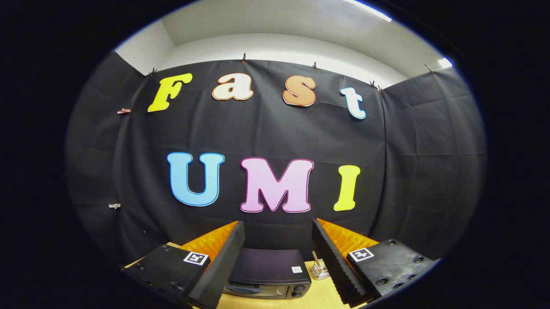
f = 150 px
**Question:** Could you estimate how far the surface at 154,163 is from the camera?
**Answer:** 587 millimeters.

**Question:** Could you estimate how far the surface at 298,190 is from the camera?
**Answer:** 657 millimeters.

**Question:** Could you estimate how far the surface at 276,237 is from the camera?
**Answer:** 602 millimeters.

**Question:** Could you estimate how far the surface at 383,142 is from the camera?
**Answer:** 762 millimeters.

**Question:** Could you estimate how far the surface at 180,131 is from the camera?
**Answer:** 638 millimeters.

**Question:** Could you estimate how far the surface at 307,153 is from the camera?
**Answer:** 700 millimeters.

